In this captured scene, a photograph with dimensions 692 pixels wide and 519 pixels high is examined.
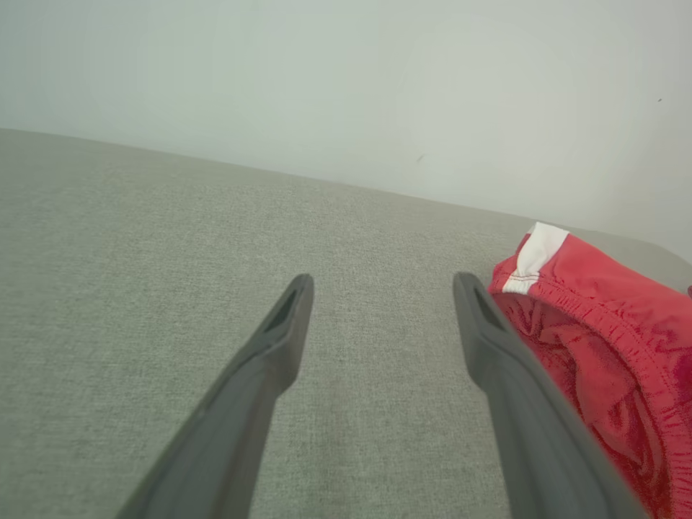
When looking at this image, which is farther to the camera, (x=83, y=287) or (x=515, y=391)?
(x=83, y=287)

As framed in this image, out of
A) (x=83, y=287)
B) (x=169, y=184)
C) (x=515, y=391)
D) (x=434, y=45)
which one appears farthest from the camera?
(x=434, y=45)

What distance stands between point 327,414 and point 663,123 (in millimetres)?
763

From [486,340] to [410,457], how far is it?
12.4 cm

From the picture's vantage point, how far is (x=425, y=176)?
1.906 ft

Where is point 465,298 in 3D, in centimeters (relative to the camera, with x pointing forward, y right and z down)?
(9.2, 3.3, 1.1)

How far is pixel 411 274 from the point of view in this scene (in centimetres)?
28.0

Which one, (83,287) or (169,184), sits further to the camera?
(169,184)

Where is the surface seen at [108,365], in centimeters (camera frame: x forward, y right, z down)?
(17.6, -11.6, 5.2)

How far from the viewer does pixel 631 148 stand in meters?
0.584

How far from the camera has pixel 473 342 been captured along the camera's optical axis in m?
0.082

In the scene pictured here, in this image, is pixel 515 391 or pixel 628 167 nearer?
pixel 515 391

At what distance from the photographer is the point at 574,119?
0.545 m

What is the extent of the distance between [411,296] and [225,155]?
1.294 feet

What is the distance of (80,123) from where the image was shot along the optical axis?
19.00 inches

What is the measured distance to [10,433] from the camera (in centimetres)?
14.6

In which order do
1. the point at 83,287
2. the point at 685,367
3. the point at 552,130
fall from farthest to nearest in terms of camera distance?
the point at 552,130 → the point at 83,287 → the point at 685,367

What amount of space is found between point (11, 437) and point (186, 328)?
0.082 meters

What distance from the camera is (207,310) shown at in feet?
0.693

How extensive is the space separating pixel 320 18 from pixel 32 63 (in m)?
0.352

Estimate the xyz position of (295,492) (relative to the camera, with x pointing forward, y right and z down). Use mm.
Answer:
(149, -22, 103)

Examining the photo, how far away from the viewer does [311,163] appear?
0.549 meters

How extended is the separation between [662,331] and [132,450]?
275 millimetres
